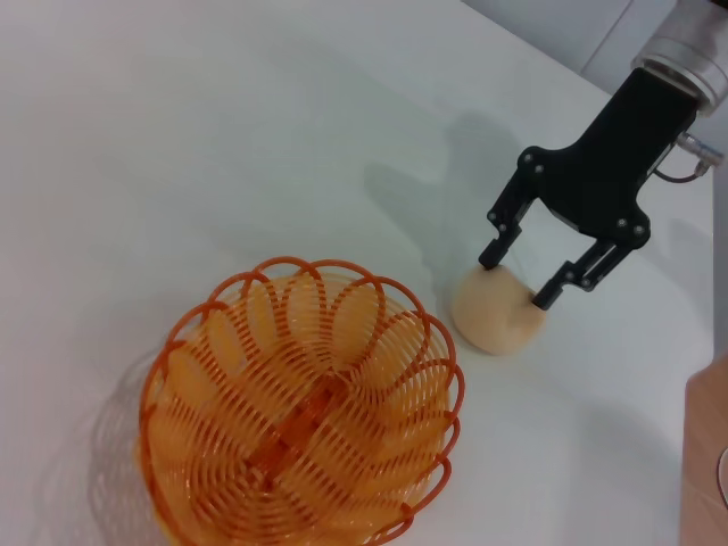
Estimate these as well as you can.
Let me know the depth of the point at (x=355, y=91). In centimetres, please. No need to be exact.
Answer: 60 centimetres
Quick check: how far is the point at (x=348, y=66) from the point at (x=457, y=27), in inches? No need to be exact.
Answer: 9 inches
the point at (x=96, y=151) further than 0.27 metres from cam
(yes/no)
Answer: yes
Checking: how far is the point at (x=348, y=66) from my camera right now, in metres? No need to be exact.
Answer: 0.62 metres
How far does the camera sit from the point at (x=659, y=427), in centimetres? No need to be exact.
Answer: 47 centimetres
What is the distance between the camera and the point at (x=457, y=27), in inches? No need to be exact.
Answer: 31 inches
